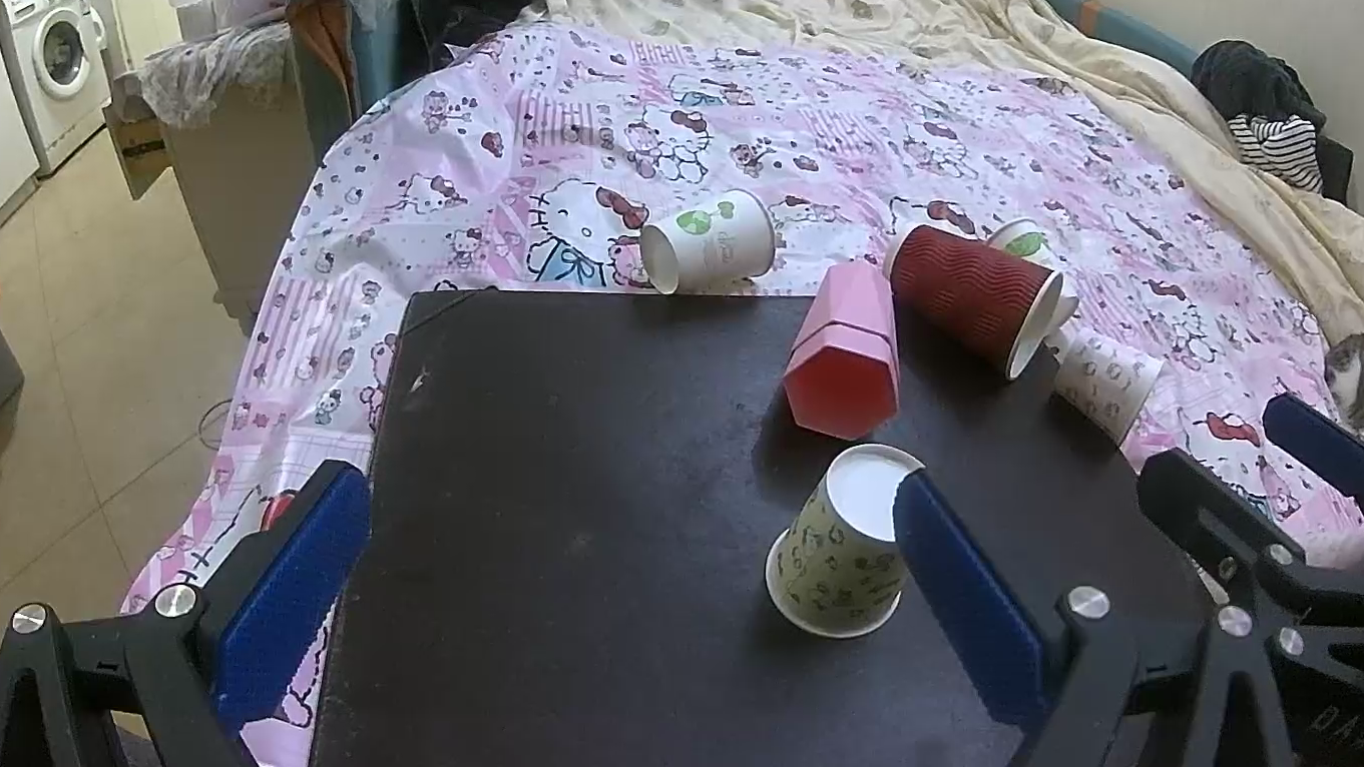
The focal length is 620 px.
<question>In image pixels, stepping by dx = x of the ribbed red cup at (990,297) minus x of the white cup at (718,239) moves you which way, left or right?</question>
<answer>right</answer>
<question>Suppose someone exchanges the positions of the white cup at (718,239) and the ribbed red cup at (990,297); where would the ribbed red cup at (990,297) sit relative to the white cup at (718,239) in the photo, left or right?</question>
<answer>left</answer>
